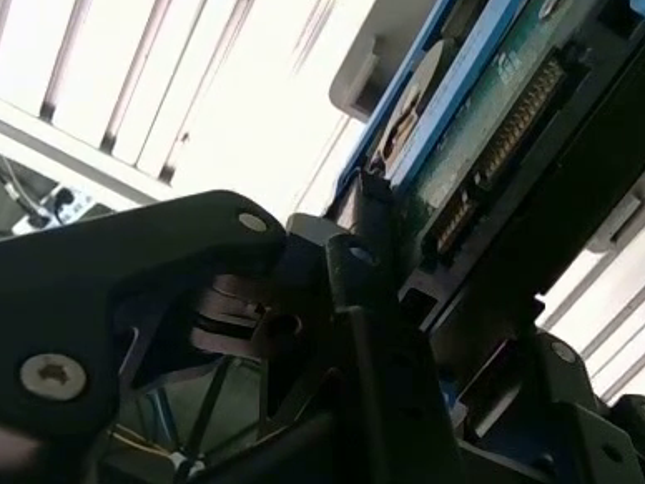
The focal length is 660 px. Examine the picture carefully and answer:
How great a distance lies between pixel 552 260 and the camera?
11.9 centimetres

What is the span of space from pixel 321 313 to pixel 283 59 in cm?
30.8

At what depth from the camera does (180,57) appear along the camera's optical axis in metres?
0.405

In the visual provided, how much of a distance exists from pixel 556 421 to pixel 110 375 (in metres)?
0.067

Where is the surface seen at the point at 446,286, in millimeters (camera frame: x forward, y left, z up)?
(124, -24, -9)

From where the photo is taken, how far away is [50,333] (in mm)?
75

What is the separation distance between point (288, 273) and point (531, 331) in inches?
1.94

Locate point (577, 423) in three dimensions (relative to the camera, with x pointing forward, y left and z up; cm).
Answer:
(9.5, -3.9, -2.7)

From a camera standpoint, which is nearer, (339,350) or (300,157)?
(339,350)

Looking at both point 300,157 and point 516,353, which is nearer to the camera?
point 516,353

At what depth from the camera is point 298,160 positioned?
42.6cm

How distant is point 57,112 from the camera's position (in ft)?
1.413

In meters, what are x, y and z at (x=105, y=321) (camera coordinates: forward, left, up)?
(0.080, 0.026, -0.010)

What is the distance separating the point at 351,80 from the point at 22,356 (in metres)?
0.339

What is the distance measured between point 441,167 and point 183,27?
0.297 metres

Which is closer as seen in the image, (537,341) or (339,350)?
(339,350)

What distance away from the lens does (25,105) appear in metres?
0.431

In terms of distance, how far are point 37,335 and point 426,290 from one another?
71 millimetres

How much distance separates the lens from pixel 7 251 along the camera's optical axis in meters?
0.084

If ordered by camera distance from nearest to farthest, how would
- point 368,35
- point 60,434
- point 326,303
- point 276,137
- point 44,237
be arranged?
point 60,434 → point 44,237 → point 326,303 → point 368,35 → point 276,137

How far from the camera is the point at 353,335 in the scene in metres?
0.092

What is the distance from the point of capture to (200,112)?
1.379 ft

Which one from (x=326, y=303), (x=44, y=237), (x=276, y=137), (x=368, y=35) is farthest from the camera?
(x=276, y=137)
